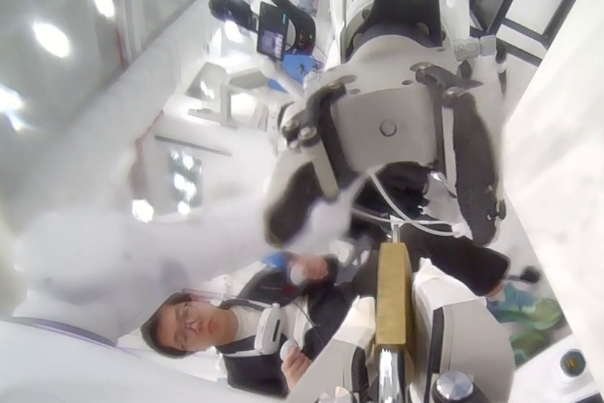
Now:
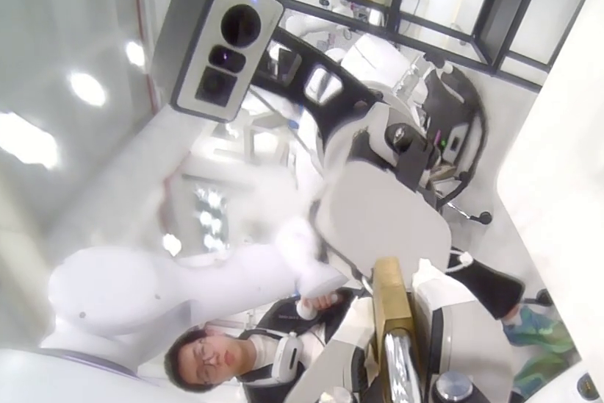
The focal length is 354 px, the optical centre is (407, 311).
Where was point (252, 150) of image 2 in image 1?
[229, 112]
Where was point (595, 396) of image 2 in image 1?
[579, 371]
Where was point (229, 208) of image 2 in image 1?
[204, 172]
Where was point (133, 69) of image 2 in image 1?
[101, 20]
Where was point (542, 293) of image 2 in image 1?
[528, 270]
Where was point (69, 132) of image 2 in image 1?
[33, 87]
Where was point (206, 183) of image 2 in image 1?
[180, 146]
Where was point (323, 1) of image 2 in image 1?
out of view
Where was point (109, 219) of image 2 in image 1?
[76, 182]
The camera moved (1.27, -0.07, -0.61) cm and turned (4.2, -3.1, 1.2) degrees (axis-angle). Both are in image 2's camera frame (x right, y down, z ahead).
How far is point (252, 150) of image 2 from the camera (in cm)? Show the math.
Match in image 1: (229, 112)
Lens distortion: small
Corrected for the turn = (229, 112) rotated by (-4.2, 3.1, -1.2) degrees = (255, 153)
Parallax in x = 255 - 252 = 3 px, too small to triangulate
Depth by eye: about 459.0 cm
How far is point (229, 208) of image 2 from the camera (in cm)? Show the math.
Match in image 1: (204, 172)
Lens distortion: small
Corrected for the turn = (204, 172) rotated by (-4.2, 3.1, -1.2) degrees = (231, 208)
Parallax in x = 231 - 229 = 2 px, too small to triangulate
Depth by eye: about 459.1 cm
